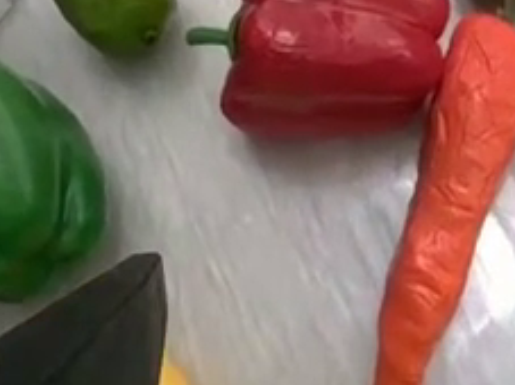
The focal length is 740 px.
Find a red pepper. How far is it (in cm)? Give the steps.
Location: (323, 37)
Endpoints: (235, 21), (441, 52)
Size in the image = sqrt((441 - 235)**2 + (52 - 21)**2) = 208 px
Actual size ~ 6.8 cm
Depth = focal length * actual size / size in the image = 740 * 6.8 / 208 = 24.2 cm
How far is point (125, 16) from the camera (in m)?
0.280
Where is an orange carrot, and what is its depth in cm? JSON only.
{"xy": [461, 204], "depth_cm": 23.8}
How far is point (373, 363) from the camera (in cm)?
26.0
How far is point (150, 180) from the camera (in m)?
0.294
